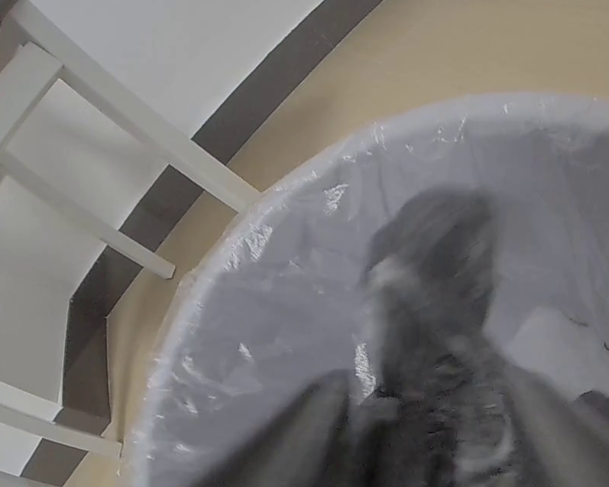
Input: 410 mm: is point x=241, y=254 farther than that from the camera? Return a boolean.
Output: false
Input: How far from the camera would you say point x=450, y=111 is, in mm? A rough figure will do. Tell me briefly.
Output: About 122 mm.
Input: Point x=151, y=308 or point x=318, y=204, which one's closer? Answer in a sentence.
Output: The nearer one is point x=318, y=204.
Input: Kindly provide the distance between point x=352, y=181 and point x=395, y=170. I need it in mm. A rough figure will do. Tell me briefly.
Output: About 19 mm apart.
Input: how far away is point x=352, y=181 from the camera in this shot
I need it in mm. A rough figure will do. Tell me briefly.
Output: Roughly 158 mm.
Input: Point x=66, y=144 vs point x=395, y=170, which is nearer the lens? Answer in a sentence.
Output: Pretty sure it's point x=395, y=170.
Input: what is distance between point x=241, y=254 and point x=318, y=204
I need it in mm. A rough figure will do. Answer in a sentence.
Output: They're about 40 mm apart.
